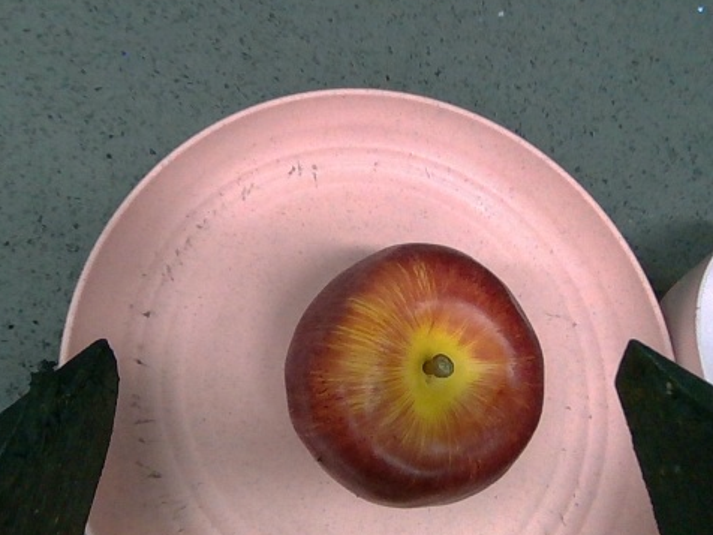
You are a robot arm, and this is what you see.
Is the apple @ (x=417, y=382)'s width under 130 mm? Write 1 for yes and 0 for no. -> 1
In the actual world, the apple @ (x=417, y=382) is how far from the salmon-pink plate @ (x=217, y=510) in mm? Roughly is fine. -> around 92 mm
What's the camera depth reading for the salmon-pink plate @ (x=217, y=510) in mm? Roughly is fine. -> around 209 mm
